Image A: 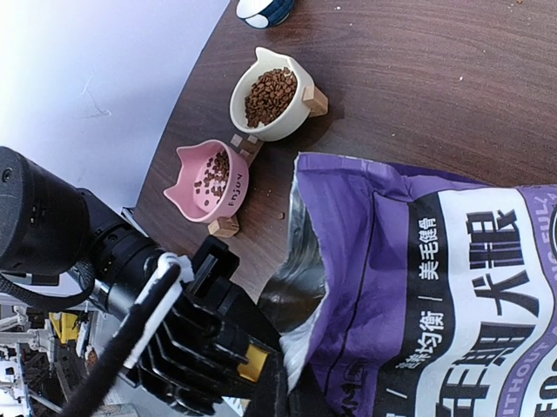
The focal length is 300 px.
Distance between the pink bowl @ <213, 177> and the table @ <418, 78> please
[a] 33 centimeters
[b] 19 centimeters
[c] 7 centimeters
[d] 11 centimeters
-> [a] 33 centimeters
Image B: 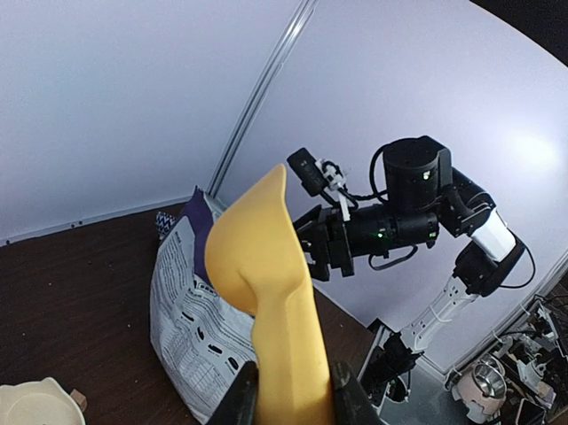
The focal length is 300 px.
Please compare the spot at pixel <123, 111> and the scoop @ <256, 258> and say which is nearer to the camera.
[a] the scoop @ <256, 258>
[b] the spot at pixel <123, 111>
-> [a] the scoop @ <256, 258>
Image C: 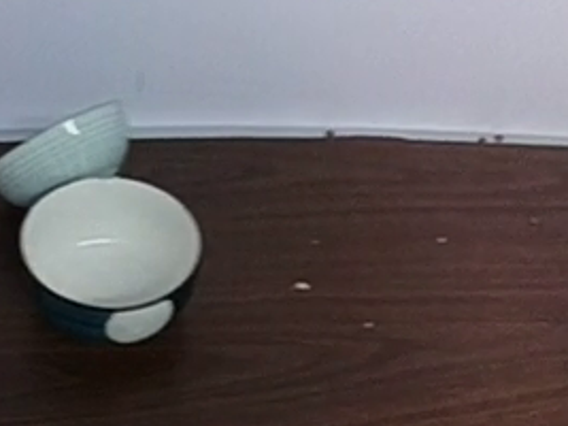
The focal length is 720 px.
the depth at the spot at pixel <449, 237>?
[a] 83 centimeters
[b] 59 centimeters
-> [b] 59 centimeters
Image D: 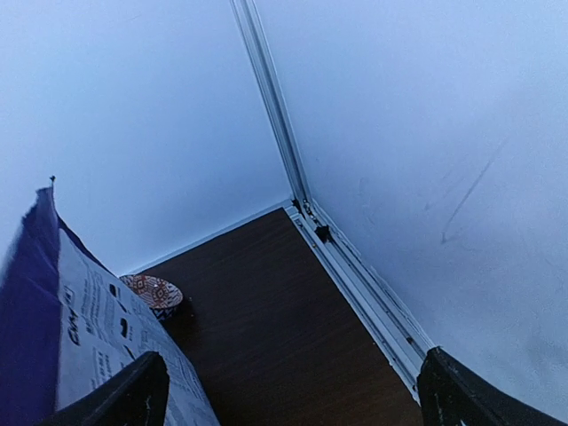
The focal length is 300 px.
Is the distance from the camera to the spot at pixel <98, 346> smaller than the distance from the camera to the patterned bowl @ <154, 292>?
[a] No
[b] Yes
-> [b] Yes
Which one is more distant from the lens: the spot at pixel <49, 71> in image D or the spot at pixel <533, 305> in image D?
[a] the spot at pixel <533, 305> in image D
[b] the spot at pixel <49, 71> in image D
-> [b] the spot at pixel <49, 71> in image D
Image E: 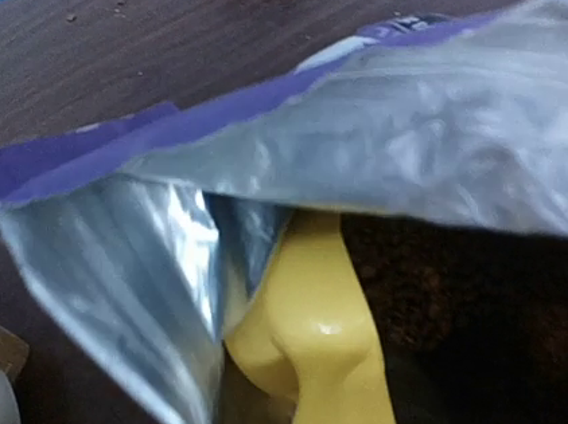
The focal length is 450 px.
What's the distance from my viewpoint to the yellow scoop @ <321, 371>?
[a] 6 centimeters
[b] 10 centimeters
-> [b] 10 centimeters
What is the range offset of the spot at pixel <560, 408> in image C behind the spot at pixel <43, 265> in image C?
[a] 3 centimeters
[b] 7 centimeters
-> [b] 7 centimeters
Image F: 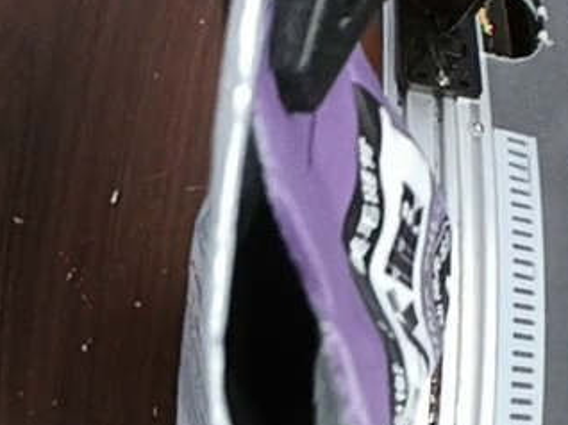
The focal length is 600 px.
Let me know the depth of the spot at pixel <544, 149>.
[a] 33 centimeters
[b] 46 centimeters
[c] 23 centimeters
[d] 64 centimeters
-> [b] 46 centimeters
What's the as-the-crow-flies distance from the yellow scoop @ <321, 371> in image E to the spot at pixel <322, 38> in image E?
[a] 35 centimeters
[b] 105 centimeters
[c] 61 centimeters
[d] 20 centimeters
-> [a] 35 centimeters
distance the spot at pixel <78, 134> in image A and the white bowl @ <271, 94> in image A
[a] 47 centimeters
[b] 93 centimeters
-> [a] 47 centimeters
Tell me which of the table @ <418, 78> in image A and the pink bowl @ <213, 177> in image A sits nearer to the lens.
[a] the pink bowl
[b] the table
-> [b] the table
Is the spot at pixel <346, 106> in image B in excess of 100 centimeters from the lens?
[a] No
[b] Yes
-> [a] No
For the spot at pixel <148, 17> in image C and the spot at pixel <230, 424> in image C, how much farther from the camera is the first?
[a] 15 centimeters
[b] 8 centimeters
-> [a] 15 centimeters
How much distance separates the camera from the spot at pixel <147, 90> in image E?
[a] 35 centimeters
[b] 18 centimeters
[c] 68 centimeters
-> [a] 35 centimeters
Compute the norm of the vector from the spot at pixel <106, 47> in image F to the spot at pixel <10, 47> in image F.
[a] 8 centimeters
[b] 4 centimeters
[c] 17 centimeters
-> [a] 8 centimeters
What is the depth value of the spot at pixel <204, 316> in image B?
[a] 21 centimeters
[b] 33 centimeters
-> [b] 33 centimeters
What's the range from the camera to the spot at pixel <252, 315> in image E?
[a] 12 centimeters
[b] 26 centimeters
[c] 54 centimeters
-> [a] 12 centimeters
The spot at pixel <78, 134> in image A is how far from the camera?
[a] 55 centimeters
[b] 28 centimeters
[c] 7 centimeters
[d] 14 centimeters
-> [a] 55 centimeters
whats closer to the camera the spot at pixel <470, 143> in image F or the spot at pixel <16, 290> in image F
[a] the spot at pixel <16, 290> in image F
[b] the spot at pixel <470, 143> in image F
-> [a] the spot at pixel <16, 290> in image F
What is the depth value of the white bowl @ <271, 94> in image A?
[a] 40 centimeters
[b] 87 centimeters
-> [a] 40 centimeters
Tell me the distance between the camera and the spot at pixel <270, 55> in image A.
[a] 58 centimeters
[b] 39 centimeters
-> [b] 39 centimeters
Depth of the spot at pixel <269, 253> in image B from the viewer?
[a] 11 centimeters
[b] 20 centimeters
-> [a] 11 centimeters
